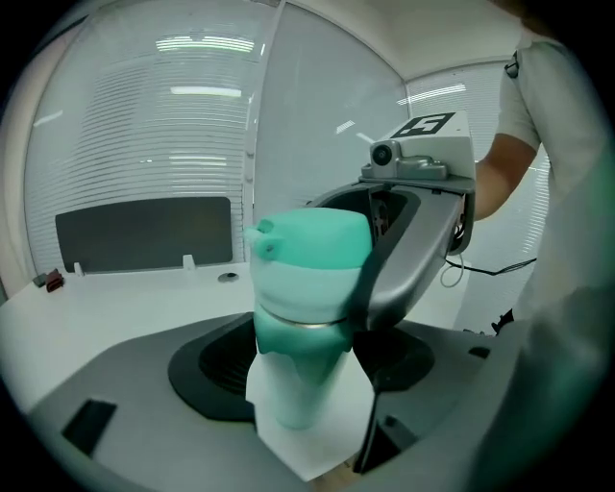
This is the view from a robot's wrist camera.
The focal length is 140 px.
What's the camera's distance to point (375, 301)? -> approx. 51 millimetres
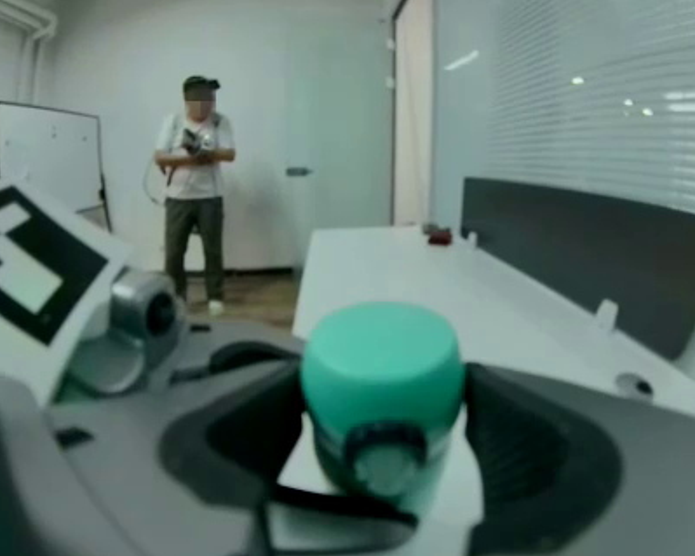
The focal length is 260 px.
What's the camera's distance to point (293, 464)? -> approx. 255 millimetres
